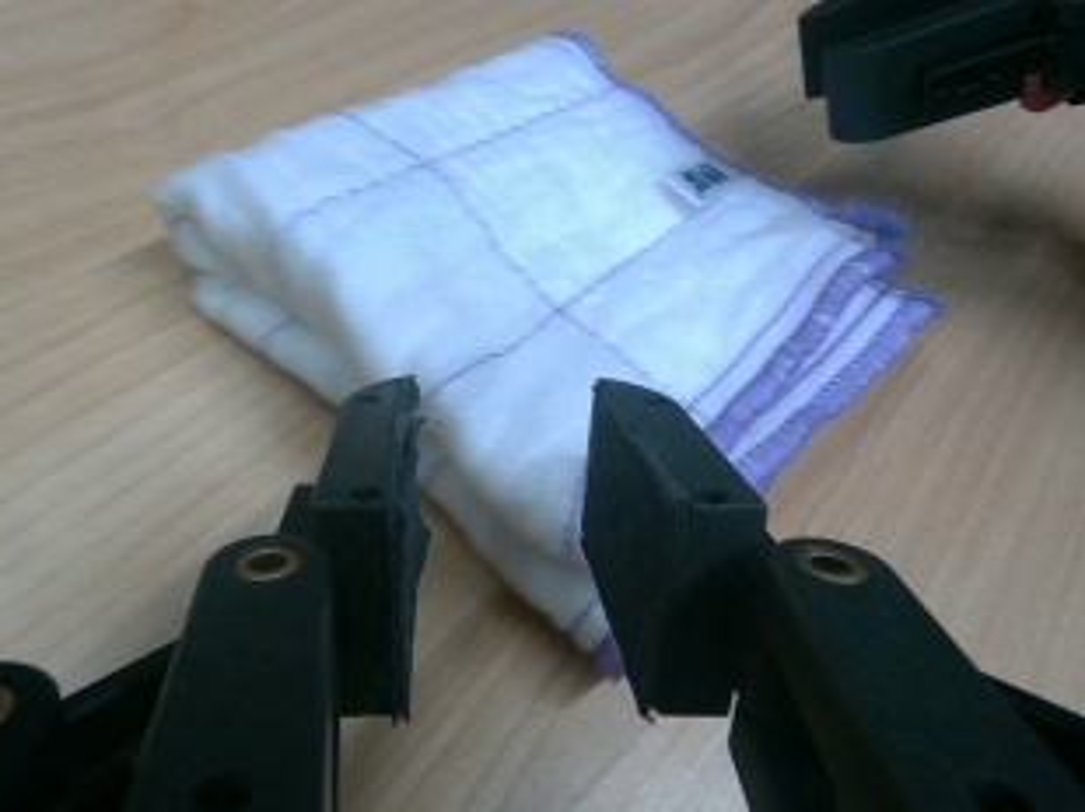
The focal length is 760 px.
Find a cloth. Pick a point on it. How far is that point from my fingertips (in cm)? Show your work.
Where the fingertips would meet: at (499, 471), depth ≈ 11.4 cm
Cloth: at (533, 225), depth ≈ 17.2 cm
Forward = object depth - fingertip depth = 17.2 - 11.4 = 5.8 cm
Right of the fingertips ≈ 1.3 cm
Down from the fingertips ≈ -5.2 cm
Total distance = √(forward² + right² + down²) = √(5.8² + 1.3² + (-5.2)²) = 7.9 cm
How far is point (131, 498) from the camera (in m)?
0.14
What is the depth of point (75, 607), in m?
0.13
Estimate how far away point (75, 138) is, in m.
0.20
